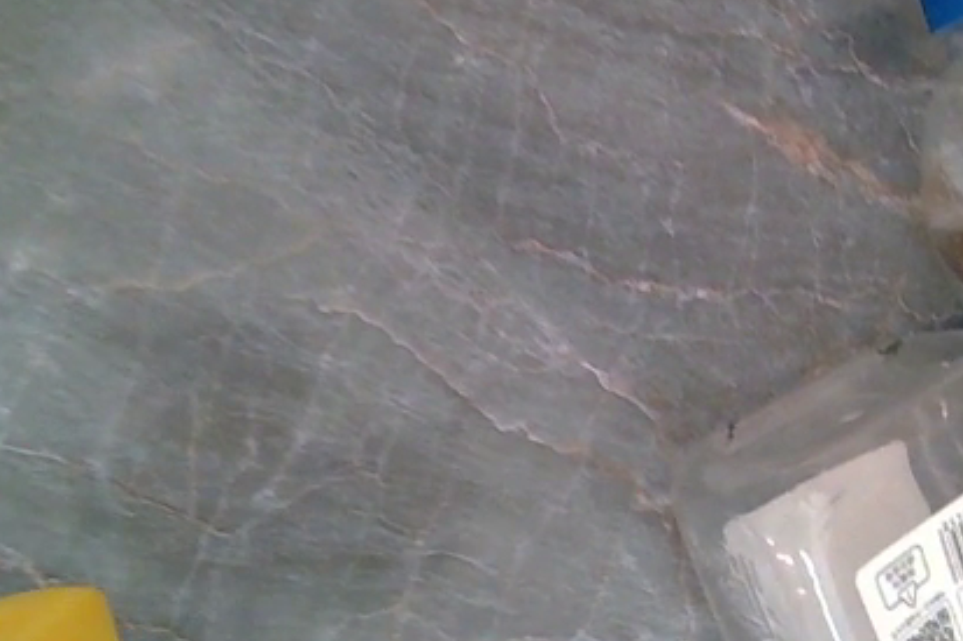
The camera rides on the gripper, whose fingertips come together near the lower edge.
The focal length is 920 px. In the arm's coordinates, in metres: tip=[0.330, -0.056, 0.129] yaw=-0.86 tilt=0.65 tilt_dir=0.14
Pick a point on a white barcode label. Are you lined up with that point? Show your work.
White barcode label: at (957, 590)
Going straight down, the gripper lands at: (374, 492)
Error right in the picture ≈ 0.114 m
Error up in the picture ≈ -0.021 m
Picture right, in the arm's axes = (cos(yaw), sin(yaw)) = (cos(-0.86), sin(-0.86)) = (0.652, -0.758)
Picture up, in the arm's axes = (-sin(yaw), cos(yaw)) = (0.758, 0.652)
Move = error right × picture right + error up × picture up = 0.114 × (0.652, -0.758) + (-0.021) × (0.758, 0.652) = (0.058, -0.100) m
New position = tip + move = (0.330, -0.056) + (0.058, -0.100) = (0.388, -0.156) m
Length of the move = √(0.058² + (-0.100)²) = 0.116 m
Lined up (within 0.02 m)? 0.116 ≥ 0.02, so no
